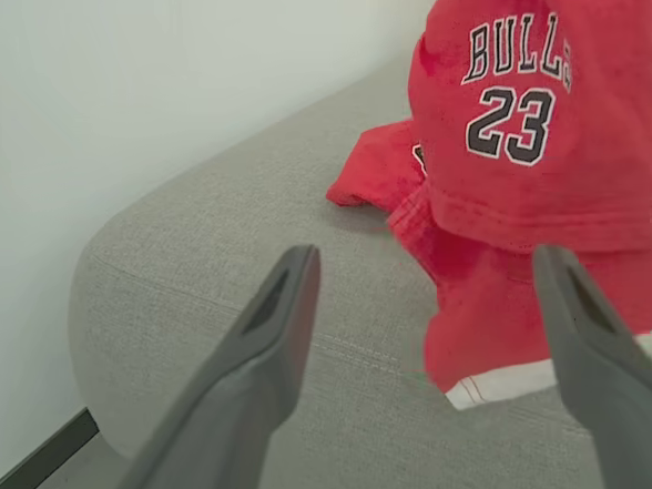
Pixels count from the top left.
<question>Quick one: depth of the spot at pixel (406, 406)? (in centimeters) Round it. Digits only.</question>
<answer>36</answer>
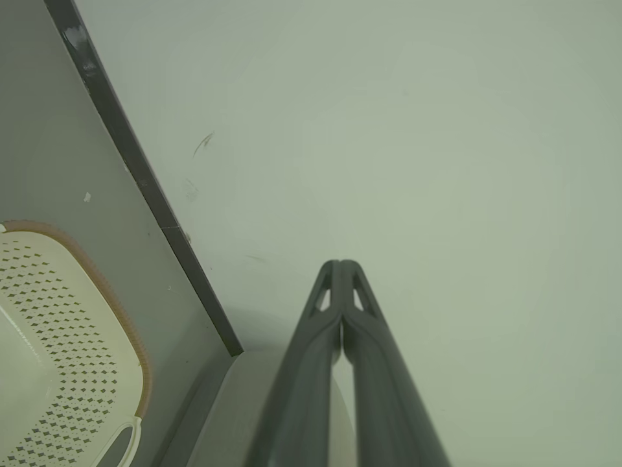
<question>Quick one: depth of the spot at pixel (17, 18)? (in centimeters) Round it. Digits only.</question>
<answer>45</answer>
